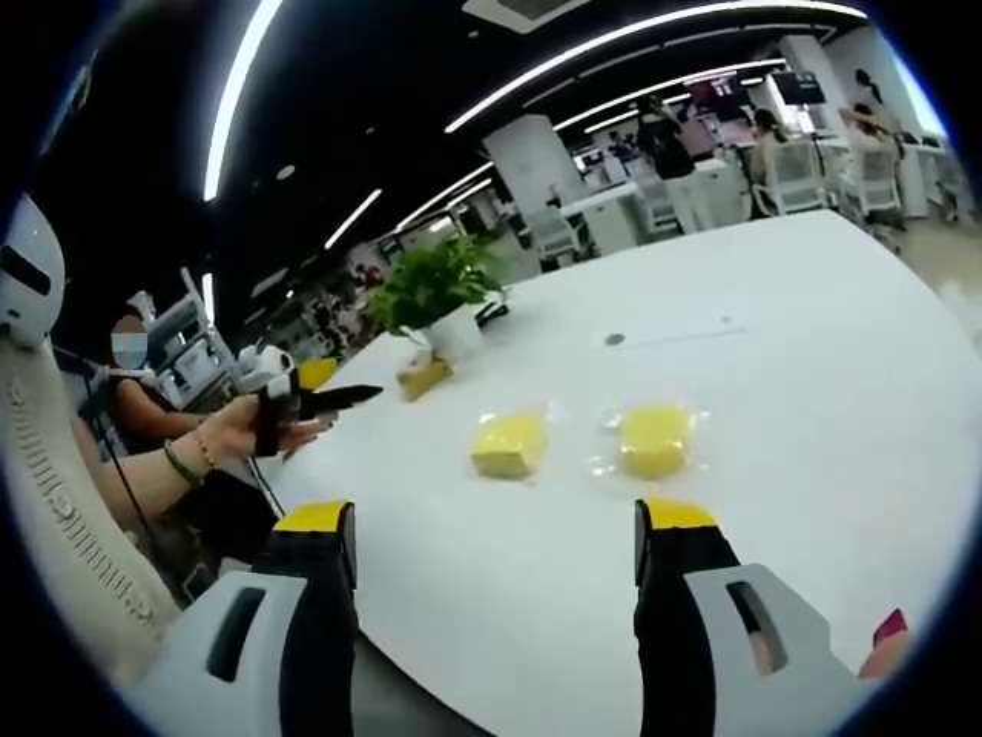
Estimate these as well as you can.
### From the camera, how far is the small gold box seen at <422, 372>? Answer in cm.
79.7

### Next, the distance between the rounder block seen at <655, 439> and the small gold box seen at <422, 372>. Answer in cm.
60.8

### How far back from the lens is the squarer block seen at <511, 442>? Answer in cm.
41.4

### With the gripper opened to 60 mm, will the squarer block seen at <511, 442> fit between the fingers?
no

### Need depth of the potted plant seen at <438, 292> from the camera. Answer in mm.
782

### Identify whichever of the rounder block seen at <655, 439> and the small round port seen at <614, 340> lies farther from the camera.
small round port

